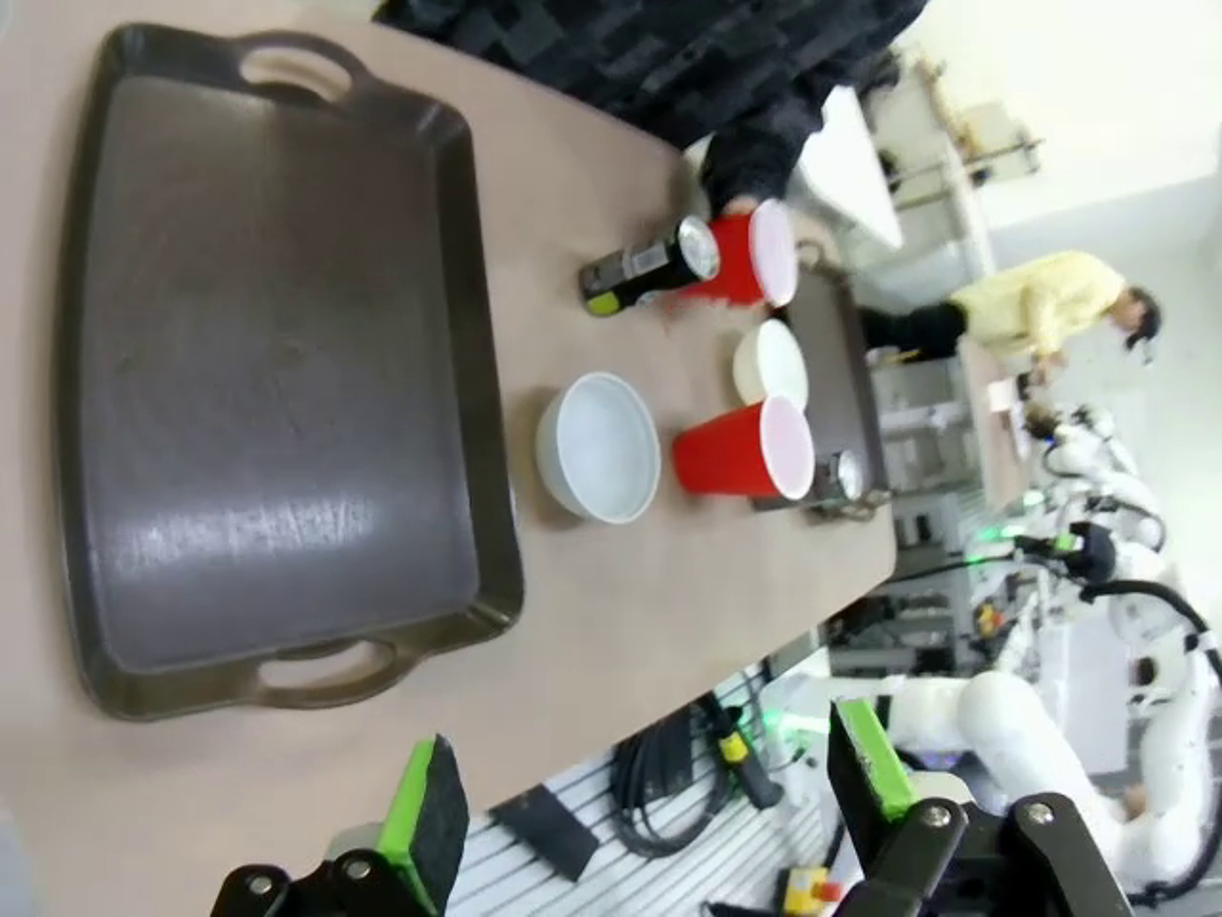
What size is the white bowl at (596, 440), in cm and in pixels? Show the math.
Real size ~ 12.3 cm
Edge pixels: (598, 373), (598, 520)
Size in pixels = 520 - 373 = 147 px
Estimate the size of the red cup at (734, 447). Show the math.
Real size ~ 13.9 cm
Edge pixels: (673, 447), (812, 447)
Size in pixels = 812 - 673 = 139 px
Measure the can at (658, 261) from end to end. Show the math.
Real size ~ 12.7 cm
Edge pixels: (582, 290), (715, 241)
Size in pixels = sqrt((715 - 582)**2 + (290 - 241)**2) = 142 px
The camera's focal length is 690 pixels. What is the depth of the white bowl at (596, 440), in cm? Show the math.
Depth = focal length * real size / size in pixels = 690 * 12.3 / 147 = 57.7 cm
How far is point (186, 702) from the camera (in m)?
0.30
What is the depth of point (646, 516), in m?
0.64
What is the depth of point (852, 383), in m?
1.04
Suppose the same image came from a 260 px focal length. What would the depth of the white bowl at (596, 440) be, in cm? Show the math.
Depth = focal length * real size / size in pixels = 260 * 12.3 / 147 = 21.8 cm
